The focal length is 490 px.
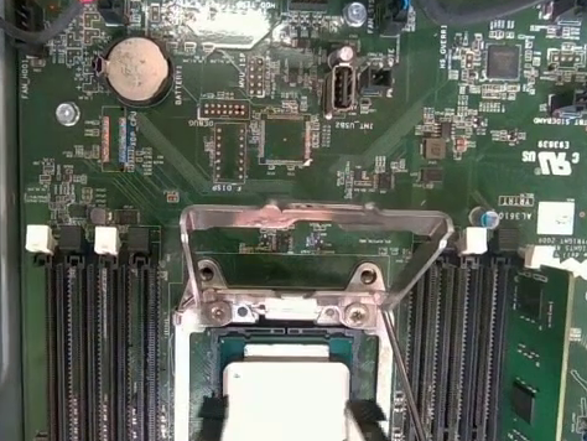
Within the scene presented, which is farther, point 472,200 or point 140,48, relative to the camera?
point 472,200

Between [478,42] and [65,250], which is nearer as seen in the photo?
[65,250]

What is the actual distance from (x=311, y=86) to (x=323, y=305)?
74 millimetres

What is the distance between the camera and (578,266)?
0.18m

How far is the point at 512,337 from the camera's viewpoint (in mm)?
171

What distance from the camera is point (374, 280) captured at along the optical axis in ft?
0.57

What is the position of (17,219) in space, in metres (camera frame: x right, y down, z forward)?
(-0.093, 0.000, 0.160)

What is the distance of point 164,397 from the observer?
0.17 m

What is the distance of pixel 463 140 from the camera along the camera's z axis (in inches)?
6.80

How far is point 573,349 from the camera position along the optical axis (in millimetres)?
183

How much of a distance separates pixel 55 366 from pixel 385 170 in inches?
5.22

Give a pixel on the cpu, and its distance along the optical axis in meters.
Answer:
(286, 416), 0.164 meters

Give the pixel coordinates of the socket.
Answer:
(198,354)

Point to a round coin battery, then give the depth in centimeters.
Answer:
(136, 68), 15.5 centimeters

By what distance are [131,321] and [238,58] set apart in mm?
96

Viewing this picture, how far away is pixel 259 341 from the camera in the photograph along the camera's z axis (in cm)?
16.5

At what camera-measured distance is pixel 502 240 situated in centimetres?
16.4

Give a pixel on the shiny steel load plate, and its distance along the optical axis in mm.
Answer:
(312,221), 172 mm

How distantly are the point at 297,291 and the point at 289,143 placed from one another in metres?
0.05

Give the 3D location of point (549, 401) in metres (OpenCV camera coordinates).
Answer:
(0.078, 0.055, 0.151)
